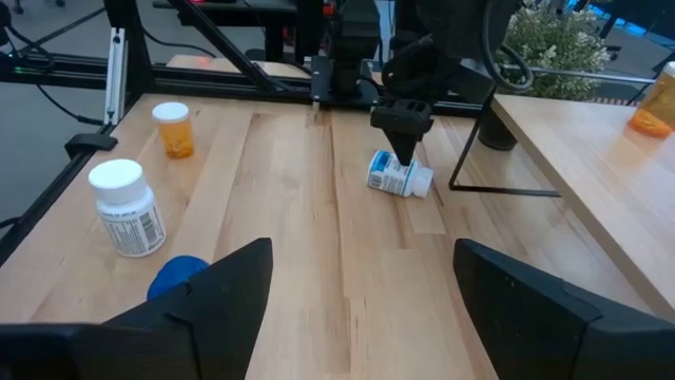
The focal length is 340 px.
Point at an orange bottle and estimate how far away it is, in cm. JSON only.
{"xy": [170, 112], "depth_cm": 44.3}
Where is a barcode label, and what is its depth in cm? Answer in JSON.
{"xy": [146, 221], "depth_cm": 32.8}
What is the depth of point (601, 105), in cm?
41.4
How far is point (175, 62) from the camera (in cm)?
70.6
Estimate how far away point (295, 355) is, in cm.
29.8
